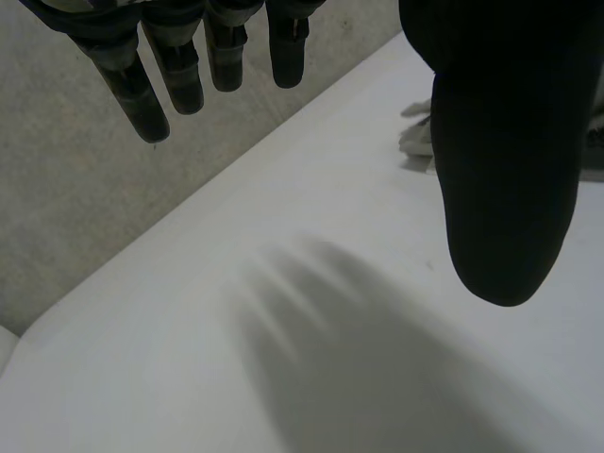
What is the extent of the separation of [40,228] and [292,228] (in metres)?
0.453

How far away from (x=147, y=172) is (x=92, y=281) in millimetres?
195

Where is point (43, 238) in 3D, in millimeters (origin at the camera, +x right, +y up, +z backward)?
(-406, -14, -576)

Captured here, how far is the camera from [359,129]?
1.492 feet

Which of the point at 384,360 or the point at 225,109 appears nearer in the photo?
the point at 384,360

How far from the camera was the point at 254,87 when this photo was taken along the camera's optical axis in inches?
25.79

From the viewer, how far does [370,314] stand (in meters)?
0.216

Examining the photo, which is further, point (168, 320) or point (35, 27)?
point (35, 27)

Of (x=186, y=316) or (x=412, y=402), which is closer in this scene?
(x=412, y=402)

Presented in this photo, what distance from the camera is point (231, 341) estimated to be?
27.0 cm

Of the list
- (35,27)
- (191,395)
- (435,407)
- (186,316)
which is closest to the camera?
(435,407)

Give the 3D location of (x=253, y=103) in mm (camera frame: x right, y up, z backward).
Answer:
(-89, 226, -662)

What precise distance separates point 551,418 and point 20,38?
0.686 m

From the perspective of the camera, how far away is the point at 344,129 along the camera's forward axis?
0.482 m

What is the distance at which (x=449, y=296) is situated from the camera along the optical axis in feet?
0.650

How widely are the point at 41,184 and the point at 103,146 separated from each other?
106mm

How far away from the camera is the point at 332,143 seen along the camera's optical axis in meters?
0.467

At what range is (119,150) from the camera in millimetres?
589

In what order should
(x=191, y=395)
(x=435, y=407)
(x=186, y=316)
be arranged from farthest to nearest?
1. (x=186, y=316)
2. (x=191, y=395)
3. (x=435, y=407)

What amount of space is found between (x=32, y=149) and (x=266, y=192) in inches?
14.46

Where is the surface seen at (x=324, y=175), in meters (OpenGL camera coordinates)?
(0.023, 0.060, -0.410)

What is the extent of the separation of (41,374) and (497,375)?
0.467m

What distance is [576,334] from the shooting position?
15.3 cm
